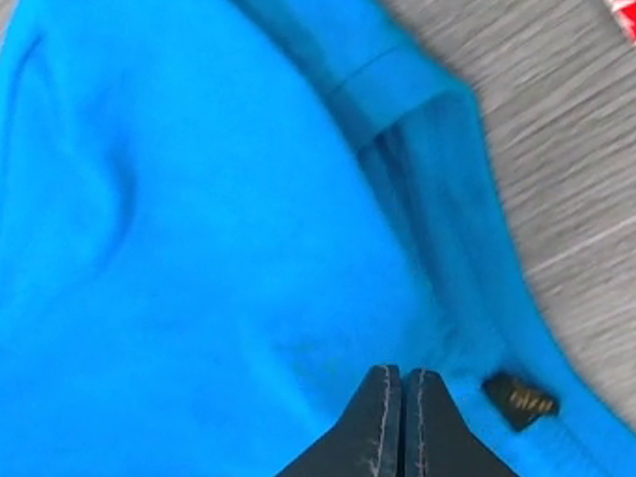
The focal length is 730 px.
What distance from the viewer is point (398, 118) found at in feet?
0.602

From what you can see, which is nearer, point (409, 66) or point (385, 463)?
point (385, 463)

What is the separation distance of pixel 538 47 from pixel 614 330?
0.073 m

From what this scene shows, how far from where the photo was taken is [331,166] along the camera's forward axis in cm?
18.6

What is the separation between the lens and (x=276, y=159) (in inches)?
7.60

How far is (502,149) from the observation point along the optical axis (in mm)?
183

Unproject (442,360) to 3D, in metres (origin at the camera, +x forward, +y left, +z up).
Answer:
(0.190, -0.033, -0.032)

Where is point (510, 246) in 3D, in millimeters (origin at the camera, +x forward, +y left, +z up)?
(184, -49, -2)

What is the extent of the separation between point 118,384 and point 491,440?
119 mm

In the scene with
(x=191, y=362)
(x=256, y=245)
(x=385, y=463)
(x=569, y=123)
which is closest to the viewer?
(x=385, y=463)

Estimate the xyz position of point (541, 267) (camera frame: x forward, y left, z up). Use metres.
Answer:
(0.183, -0.058, -0.007)

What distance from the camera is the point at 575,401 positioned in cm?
18.2

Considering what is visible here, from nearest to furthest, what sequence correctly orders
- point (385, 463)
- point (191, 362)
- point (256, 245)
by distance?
1. point (385, 463)
2. point (256, 245)
3. point (191, 362)

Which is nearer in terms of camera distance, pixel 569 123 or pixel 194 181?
pixel 569 123

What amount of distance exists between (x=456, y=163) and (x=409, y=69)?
0.026 meters

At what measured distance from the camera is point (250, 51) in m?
0.191

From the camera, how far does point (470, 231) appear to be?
0.611 feet

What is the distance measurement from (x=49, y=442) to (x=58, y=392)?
21 millimetres

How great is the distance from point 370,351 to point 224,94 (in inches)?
3.01

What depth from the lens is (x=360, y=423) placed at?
10.6cm

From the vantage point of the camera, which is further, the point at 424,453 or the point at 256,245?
the point at 256,245

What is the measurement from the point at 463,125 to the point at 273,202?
0.053m

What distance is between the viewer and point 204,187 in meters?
0.205
